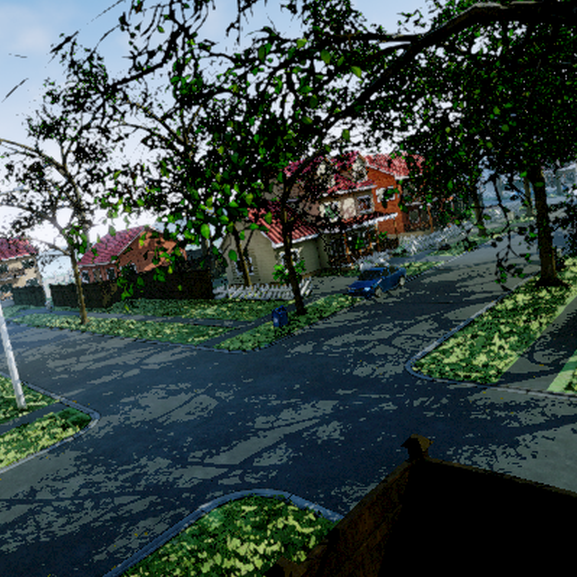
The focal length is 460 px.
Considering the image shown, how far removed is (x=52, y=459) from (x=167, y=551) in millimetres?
6391

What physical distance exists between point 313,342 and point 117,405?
340 inches

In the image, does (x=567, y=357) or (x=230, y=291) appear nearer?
(x=567, y=357)

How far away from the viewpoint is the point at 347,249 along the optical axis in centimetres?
3679

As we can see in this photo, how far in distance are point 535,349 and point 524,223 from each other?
37.5 meters

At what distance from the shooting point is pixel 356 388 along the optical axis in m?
15.2

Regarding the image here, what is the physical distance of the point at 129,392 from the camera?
17933 millimetres

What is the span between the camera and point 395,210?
51.0m

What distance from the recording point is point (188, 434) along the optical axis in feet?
44.6

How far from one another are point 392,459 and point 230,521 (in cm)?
389

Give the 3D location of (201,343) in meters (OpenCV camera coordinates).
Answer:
(-4.55, 2.81, 23.57)

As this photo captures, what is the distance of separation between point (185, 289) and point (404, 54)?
3297 cm

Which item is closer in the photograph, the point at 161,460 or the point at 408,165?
the point at 408,165

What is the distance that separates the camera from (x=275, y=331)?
22779mm

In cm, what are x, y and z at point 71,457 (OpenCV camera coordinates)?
(-641, 498, 1316)

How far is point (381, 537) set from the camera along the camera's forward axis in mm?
6254

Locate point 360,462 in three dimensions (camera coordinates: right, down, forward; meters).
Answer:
(1.55, 3.92, 11.09)

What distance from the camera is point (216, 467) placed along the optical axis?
11.6 m

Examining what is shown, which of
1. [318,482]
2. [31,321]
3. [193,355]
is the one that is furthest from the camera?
[31,321]

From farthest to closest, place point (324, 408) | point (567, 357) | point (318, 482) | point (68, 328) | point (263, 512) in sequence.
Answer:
point (68, 328) > point (567, 357) > point (324, 408) > point (318, 482) > point (263, 512)

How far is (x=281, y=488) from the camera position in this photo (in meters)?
10.5

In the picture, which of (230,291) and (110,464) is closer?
(110,464)

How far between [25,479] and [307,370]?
31.8 feet
